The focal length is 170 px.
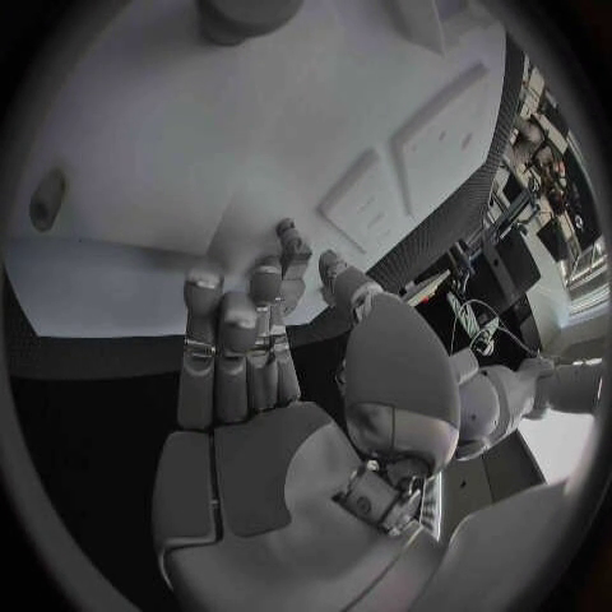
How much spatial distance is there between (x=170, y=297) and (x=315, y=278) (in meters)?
0.15

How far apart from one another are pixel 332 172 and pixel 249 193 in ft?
0.17

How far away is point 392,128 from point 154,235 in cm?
14.3

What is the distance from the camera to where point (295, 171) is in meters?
0.09

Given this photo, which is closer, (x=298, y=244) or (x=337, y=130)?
(x=337, y=130)

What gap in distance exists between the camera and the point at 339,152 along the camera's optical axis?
8.4 centimetres

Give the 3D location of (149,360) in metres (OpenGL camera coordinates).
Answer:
(-0.202, -0.058, -0.171)

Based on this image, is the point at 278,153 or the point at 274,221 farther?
the point at 274,221

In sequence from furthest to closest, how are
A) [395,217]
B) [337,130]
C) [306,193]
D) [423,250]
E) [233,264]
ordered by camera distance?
[423,250] > [395,217] > [233,264] > [306,193] > [337,130]

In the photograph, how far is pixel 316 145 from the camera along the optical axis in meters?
0.08

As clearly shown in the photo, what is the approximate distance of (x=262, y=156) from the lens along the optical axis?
0.230ft

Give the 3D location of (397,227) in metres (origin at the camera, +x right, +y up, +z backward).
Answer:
(0.117, 0.077, -0.183)

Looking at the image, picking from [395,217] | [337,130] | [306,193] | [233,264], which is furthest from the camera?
[395,217]

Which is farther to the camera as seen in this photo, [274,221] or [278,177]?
[274,221]

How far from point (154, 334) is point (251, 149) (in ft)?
0.54

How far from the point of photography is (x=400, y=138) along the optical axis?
0.08 m

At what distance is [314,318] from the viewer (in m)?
0.34

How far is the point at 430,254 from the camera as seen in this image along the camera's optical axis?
1.271ft

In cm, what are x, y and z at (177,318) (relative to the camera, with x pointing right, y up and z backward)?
(-11.6, -0.9, -13.6)

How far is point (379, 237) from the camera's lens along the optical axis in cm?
17.5

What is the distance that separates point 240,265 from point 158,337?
0.12 meters

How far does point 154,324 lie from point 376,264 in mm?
305

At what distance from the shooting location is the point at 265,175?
0.08 meters
